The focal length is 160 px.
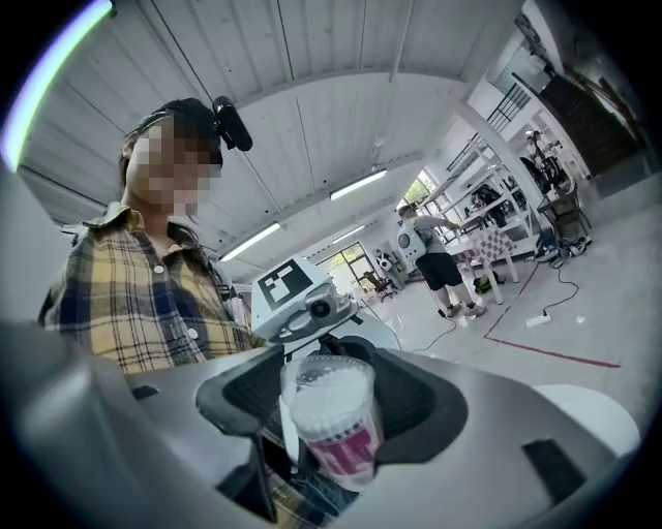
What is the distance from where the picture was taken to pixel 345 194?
10.871 feet

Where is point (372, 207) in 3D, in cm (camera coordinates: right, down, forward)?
(132.5, -203.4, 460.8)

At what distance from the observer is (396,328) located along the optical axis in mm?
2649

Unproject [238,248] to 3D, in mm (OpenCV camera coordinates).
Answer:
(-1491, -381, 2309)

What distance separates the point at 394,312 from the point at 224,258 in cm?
368.6

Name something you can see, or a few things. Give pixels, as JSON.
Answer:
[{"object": "clear lid", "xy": [329, 367]}]

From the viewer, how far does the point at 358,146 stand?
207.9 centimetres

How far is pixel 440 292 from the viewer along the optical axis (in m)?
1.822

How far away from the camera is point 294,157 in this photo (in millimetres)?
1779

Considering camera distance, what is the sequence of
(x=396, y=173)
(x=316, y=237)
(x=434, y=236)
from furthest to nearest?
(x=316, y=237)
(x=396, y=173)
(x=434, y=236)

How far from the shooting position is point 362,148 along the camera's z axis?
2.159 meters

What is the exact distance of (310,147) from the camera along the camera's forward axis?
5.714 ft

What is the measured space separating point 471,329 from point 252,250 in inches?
164.74

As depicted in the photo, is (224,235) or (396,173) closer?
(224,235)

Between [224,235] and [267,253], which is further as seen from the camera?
[267,253]

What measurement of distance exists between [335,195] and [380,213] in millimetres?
2905

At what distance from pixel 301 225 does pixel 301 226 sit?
0.109 ft

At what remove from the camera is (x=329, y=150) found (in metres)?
1.932
